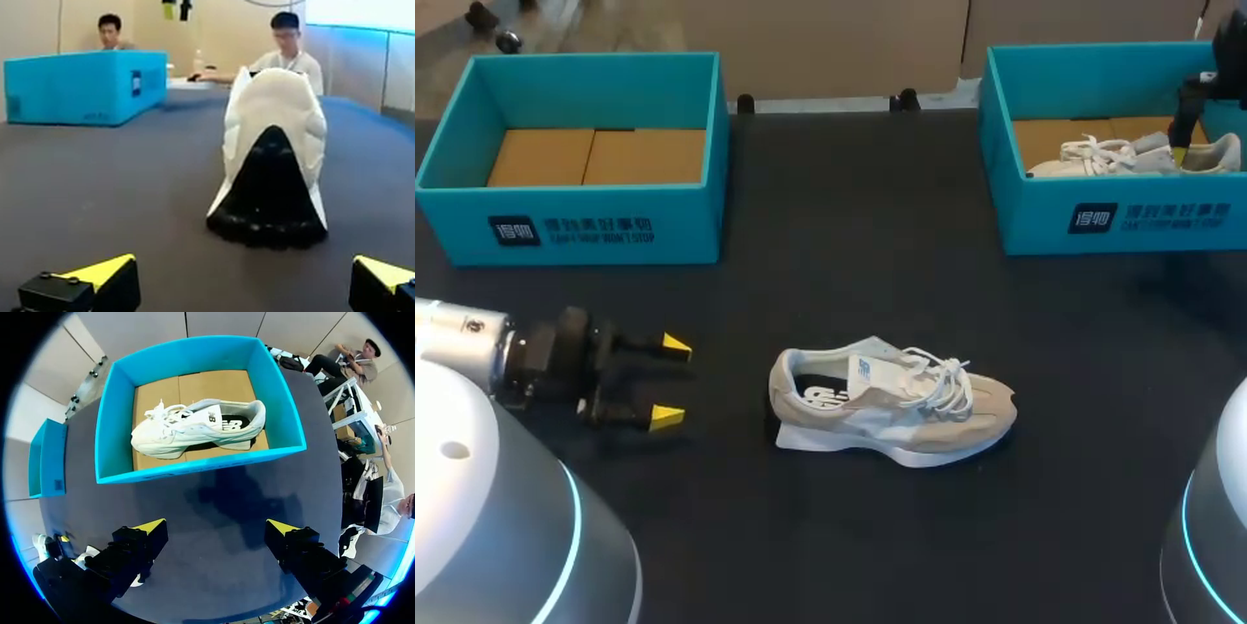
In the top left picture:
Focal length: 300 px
Query: how far away is the beige shoe at 267,155 from the camera in this shot
Round it.
Result: 19cm.
Query: Length of the straight line joining the beige shoe at 267,155 and the surface at 119,300? Round it.
Result: 13cm.
Query: what is distance between the surface at 119,197 and the surface at 367,57
Round it.
Result: 229cm.
Query: How much distance separates the camera from the surface at 119,197? Round it.
Result: 28cm.
Query: The surface at 367,57 and the surface at 230,40: which one is nearer to the camera?
Result: The surface at 367,57.
Query: I want to know how far the surface at 234,125 is from the camera. Round it.
Result: 22cm.
Query: Estimate the camera's range to the surface at 119,300. Round it.
Result: 10cm.
